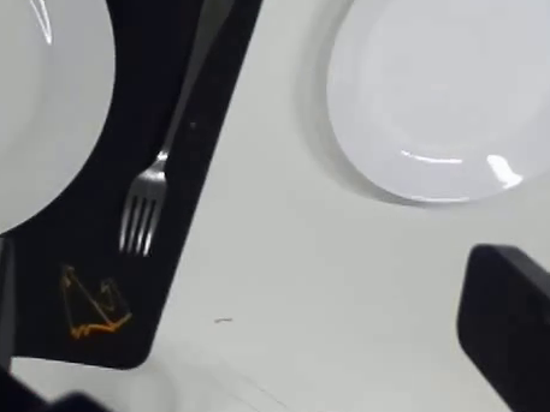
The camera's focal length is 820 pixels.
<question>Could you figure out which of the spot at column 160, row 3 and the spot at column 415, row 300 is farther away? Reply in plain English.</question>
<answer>Farther: the spot at column 415, row 300</answer>
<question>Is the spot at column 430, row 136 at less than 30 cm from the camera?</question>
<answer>no</answer>
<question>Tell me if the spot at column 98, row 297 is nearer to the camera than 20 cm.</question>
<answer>no</answer>
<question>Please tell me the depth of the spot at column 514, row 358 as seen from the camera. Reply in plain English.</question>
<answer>15.9 cm.</answer>
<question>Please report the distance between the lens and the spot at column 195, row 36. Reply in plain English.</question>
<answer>The depth is 49.9 cm.</answer>
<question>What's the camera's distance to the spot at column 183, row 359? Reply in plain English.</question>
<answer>I'd say 61.1 cm.</answer>
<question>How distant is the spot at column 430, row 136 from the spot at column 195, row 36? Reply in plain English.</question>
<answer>About 17.5 cm apart.</answer>
